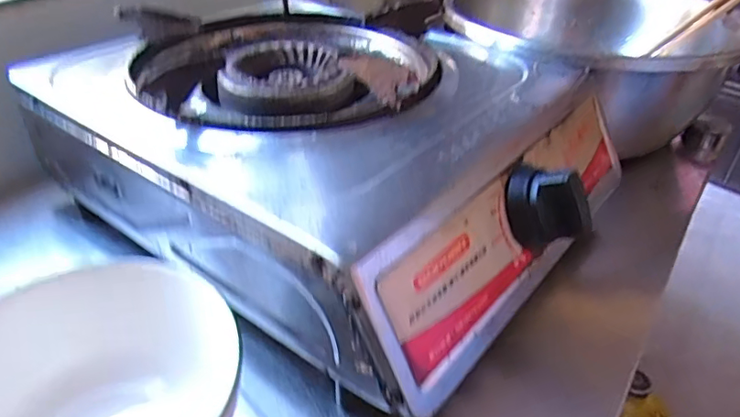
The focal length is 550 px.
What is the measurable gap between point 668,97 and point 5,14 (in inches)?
21.50

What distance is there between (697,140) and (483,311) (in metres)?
0.376

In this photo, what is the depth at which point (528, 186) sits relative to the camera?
31.9cm

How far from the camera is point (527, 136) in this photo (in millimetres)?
346

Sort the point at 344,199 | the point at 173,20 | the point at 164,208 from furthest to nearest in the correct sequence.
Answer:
the point at 173,20 → the point at 164,208 → the point at 344,199

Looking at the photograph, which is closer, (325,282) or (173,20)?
(325,282)

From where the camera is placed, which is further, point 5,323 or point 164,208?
point 164,208

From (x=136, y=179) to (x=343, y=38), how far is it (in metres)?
0.240

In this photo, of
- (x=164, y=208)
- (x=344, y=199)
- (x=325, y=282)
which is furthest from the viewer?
(x=164, y=208)

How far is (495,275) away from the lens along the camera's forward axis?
1.007 ft

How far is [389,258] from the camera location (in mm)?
250

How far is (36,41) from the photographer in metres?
0.464

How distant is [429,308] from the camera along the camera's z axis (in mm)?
267

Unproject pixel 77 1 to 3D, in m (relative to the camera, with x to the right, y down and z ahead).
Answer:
(-0.260, -0.184, 0.484)

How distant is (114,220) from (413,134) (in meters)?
0.219

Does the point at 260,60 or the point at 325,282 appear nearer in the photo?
the point at 325,282

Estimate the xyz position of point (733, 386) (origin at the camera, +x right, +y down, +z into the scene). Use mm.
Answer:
(831, 408, 1279)

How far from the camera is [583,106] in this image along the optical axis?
15.77 inches

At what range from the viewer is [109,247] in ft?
1.346

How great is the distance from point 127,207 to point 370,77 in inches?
7.08

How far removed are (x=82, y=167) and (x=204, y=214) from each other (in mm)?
139

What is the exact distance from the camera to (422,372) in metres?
0.260

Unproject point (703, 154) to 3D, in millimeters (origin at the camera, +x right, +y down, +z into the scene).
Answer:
(321, -52, 540)
